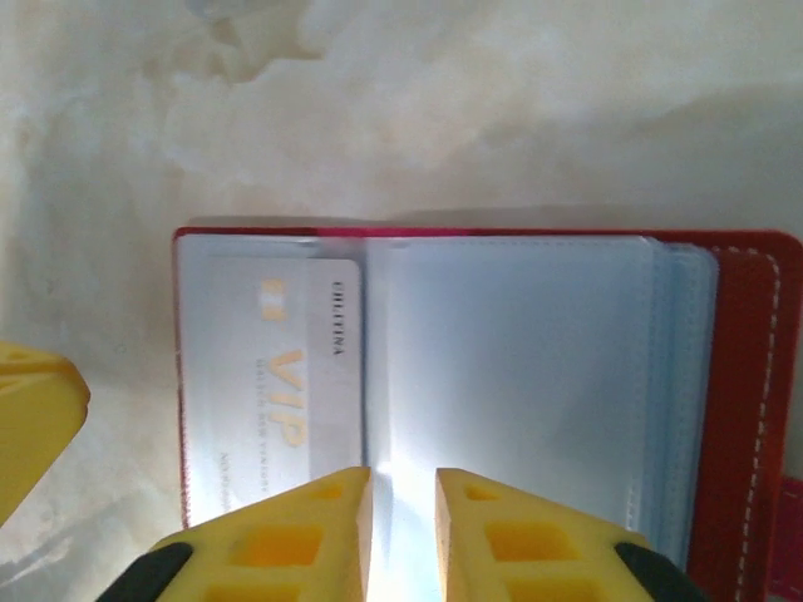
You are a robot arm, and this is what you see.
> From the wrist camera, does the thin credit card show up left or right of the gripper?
Left
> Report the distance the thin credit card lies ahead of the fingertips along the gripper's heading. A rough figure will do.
Around 44 mm
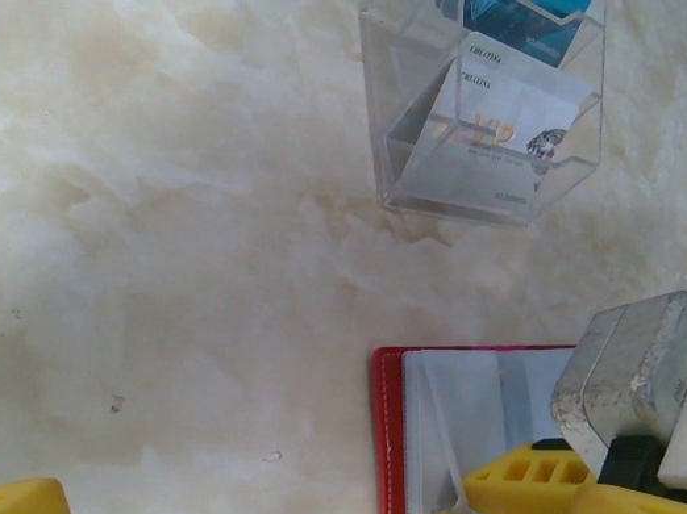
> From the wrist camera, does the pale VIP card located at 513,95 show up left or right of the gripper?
Right
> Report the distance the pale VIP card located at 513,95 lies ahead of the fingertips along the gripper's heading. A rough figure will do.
Around 175 mm
